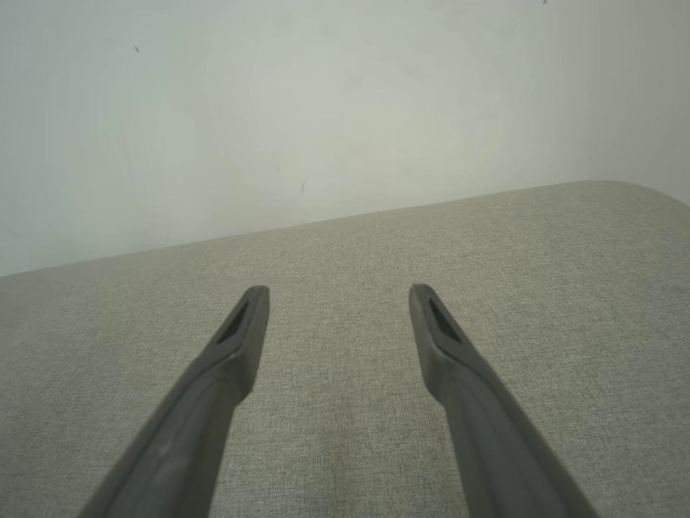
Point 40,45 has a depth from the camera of 47cm.
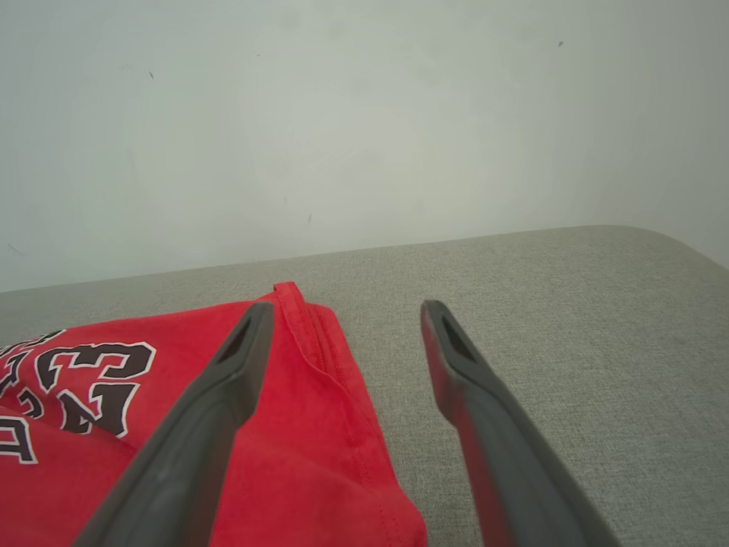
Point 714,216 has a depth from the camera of 53cm.
